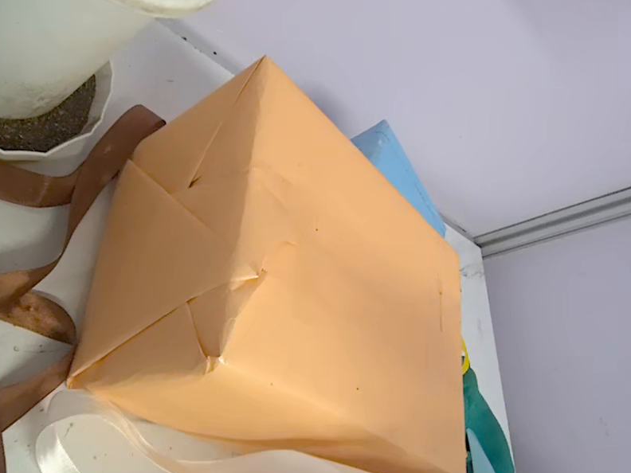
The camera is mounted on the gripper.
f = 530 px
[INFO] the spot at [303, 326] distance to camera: 26 cm
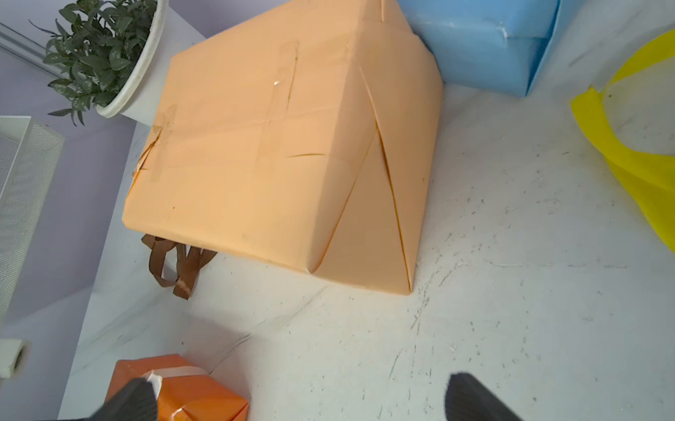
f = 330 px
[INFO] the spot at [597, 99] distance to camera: 21 cm
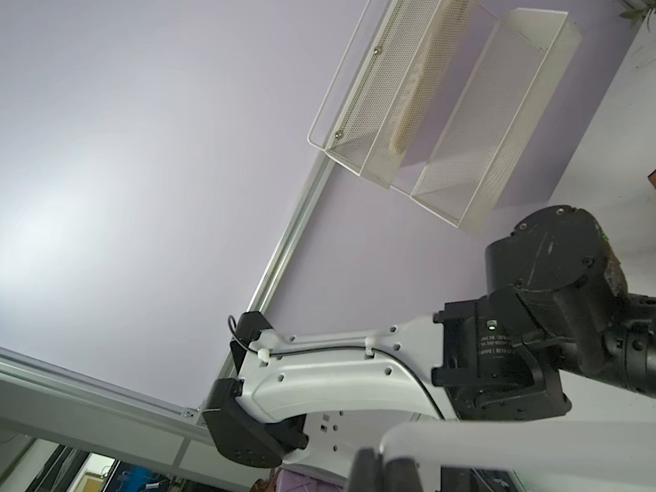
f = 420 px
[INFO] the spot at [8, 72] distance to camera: 67 cm
